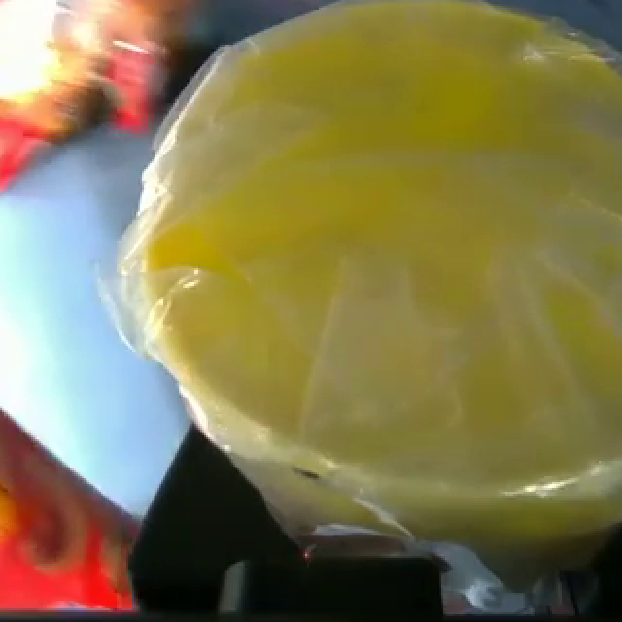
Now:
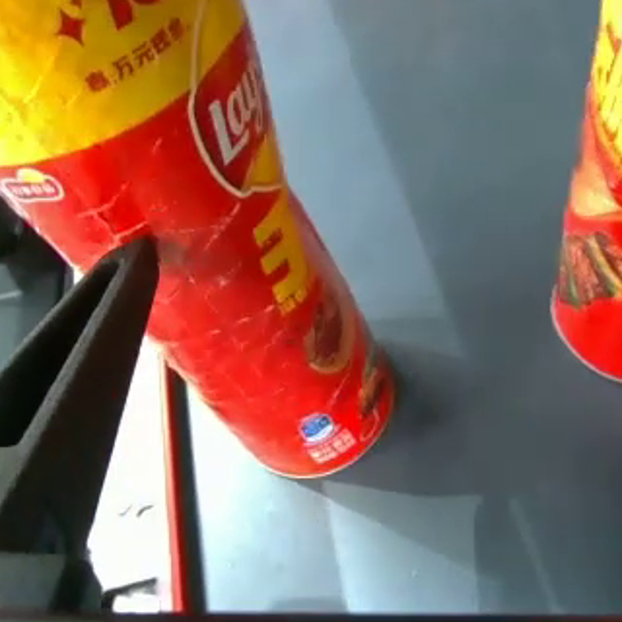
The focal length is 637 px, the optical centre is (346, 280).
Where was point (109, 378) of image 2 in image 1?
on the gripper
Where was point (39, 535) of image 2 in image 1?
on the gripper
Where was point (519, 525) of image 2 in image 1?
out of view
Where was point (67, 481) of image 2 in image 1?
on the gripper
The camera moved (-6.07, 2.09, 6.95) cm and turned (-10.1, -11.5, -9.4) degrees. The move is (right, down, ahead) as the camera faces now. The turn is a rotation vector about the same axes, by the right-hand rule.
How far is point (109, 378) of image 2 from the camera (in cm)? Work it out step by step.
Same point in image 1: it moves with the camera, so can't triangulate
Depth ≈ 9.9 cm
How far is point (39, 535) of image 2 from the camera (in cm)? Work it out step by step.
Same point in image 1: it moves with the camera, so can't triangulate
Depth ≈ 7.7 cm
